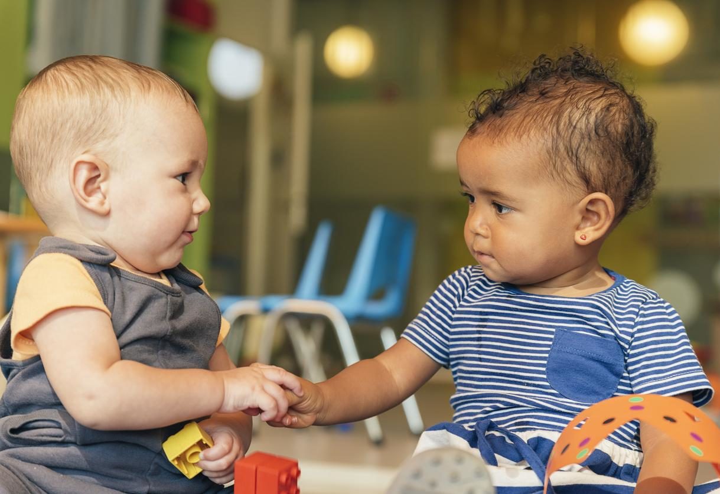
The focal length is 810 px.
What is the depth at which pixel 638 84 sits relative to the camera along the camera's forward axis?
4852 mm

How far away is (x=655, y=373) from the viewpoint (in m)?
0.79

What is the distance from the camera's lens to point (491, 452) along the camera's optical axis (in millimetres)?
758

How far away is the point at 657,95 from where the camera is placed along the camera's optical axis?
4.84 meters

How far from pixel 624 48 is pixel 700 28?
1.47ft

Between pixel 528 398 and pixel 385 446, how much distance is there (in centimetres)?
169

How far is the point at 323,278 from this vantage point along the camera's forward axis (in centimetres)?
547

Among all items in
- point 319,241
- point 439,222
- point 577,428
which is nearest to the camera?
point 577,428

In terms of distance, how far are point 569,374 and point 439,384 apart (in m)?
3.55

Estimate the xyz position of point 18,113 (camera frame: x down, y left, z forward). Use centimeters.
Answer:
(-12, 31, 74)

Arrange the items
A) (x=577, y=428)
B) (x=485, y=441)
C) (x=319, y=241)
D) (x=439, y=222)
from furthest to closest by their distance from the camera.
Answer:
(x=439, y=222) → (x=319, y=241) → (x=485, y=441) → (x=577, y=428)

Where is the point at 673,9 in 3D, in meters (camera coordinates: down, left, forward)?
(-1.46, -1.92, 4.95)

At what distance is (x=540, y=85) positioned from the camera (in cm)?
91

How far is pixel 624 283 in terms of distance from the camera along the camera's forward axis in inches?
35.0

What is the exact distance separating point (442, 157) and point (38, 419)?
4.71 meters

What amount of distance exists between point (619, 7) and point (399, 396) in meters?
4.77

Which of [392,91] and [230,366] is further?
[392,91]

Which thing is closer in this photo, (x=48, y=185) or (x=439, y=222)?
(x=48, y=185)

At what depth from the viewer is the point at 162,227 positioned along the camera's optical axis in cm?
73

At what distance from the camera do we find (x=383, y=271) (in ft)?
9.50

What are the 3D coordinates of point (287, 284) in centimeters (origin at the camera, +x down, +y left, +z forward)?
(25, 48, 535)

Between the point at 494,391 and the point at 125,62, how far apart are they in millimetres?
503
